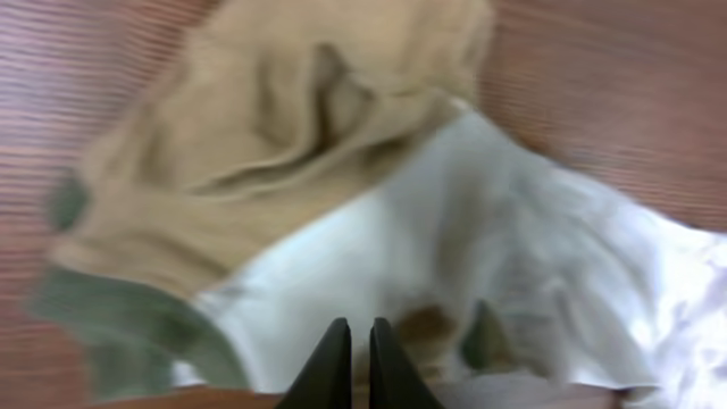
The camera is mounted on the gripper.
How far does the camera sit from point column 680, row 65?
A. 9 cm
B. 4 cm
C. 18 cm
C. 18 cm
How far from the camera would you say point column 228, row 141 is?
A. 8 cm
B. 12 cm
B. 12 cm
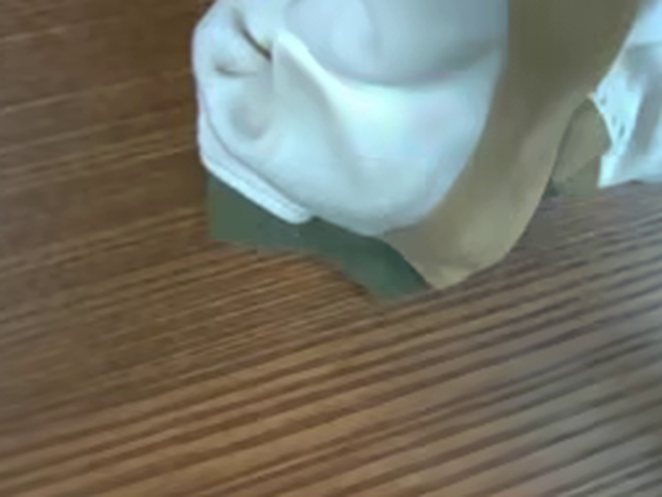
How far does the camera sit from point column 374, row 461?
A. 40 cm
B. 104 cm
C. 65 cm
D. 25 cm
D. 25 cm
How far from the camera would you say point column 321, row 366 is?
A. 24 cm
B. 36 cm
A. 24 cm
